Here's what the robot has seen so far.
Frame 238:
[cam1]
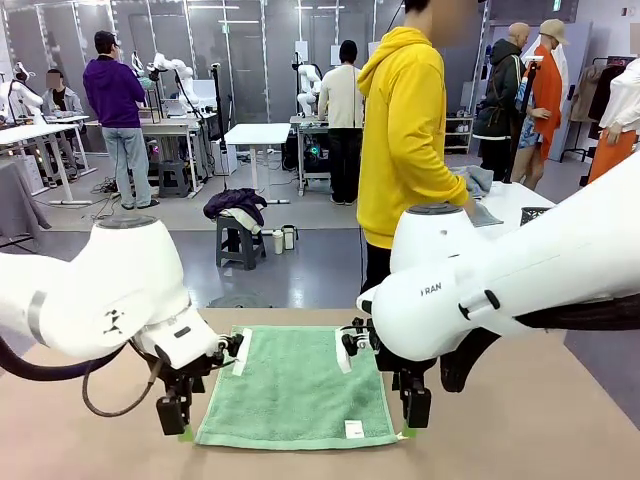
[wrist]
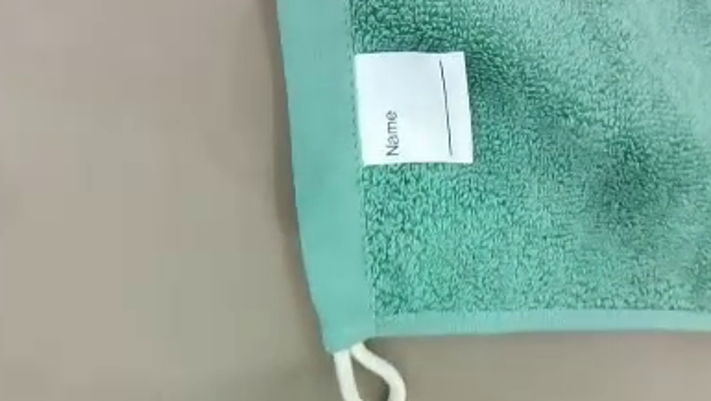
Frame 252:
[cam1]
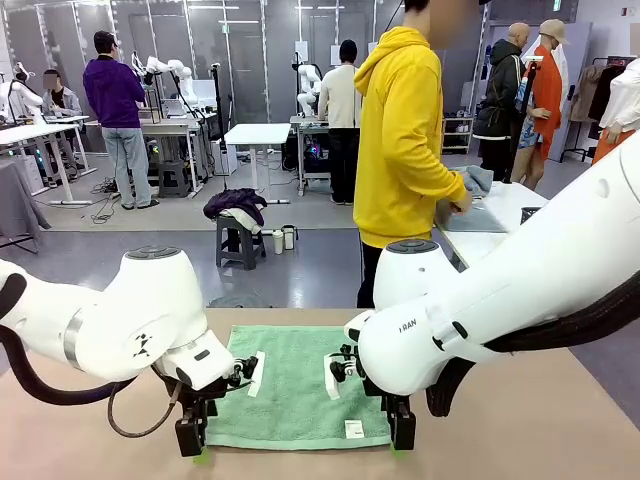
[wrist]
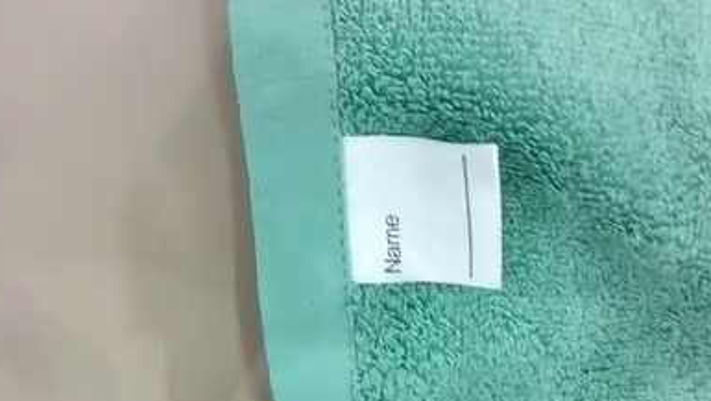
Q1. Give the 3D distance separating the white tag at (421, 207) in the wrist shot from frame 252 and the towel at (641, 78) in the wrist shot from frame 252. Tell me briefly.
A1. Estimated: 5.4 centimeters.

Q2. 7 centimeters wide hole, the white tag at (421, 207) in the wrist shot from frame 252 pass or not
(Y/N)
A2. Y.

